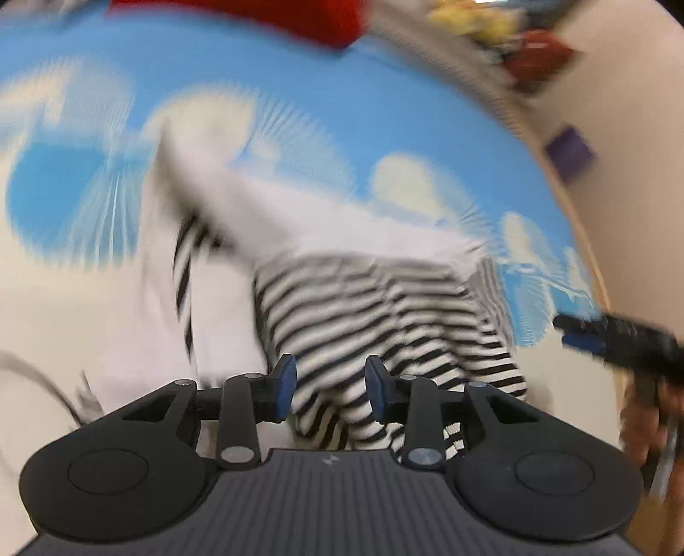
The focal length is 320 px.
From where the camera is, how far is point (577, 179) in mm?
1069

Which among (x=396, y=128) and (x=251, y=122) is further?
(x=396, y=128)

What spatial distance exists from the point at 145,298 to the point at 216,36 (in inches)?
19.60

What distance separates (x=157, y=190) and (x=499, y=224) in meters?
0.535

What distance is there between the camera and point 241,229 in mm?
247

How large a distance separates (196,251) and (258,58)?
39.8cm

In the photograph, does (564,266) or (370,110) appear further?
(564,266)

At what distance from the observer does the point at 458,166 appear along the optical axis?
0.537 meters

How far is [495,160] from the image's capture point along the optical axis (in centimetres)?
65.6

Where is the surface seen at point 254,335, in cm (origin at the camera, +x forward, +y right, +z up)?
(23.6, -6.1, -3.8)

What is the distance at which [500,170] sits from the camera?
0.643m

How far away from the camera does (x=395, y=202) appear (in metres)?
0.402

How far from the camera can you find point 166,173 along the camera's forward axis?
239mm

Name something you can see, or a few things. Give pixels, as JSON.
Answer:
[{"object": "small black-and-white striped garment", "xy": [376, 316]}]

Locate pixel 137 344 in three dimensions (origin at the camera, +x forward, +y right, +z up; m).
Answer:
(0.202, -0.147, -0.043)

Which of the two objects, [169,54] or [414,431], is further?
[169,54]

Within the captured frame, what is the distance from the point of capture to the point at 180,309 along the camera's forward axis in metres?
0.223

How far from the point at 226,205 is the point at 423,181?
0.324 m
